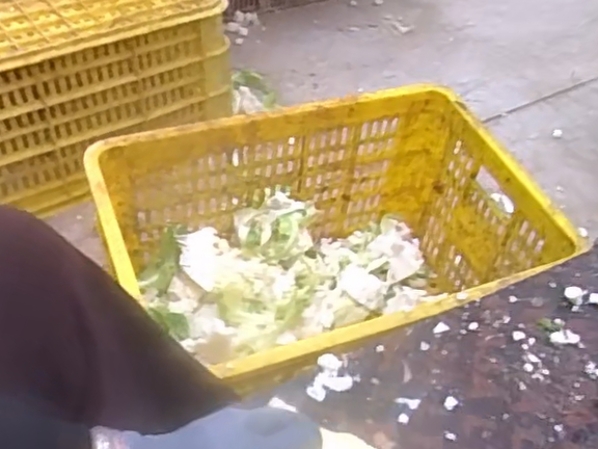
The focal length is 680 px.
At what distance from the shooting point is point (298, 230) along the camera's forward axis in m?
1.006

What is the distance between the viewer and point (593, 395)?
0.631m

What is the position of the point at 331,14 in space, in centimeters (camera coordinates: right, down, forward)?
(8.2, -52.9, 171.9)

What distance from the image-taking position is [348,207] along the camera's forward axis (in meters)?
1.103

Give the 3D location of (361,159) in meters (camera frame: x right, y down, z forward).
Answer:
(0.094, -0.097, 1.017)

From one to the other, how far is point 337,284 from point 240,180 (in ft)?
0.721

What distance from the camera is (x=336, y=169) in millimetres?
1015

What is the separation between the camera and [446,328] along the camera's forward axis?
67.5 cm

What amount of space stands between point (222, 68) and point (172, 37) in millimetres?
139

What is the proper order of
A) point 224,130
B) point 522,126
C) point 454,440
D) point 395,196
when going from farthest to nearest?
1. point 522,126
2. point 395,196
3. point 224,130
4. point 454,440

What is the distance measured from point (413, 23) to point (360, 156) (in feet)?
2.807

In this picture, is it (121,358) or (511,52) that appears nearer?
(121,358)

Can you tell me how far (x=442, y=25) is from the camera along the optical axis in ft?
5.681

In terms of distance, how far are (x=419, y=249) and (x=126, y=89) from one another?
54.3cm

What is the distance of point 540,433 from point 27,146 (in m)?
0.831

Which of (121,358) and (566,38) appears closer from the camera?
(121,358)

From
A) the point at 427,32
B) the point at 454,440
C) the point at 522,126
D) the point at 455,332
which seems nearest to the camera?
the point at 454,440

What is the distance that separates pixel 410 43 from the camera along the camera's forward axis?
167.1cm

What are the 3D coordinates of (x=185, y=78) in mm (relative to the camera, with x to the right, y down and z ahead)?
(-191, -245, 1152)

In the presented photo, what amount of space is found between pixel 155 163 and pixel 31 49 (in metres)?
0.286

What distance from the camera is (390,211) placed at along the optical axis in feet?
3.810

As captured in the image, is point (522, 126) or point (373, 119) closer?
point (373, 119)

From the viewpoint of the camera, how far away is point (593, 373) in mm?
648
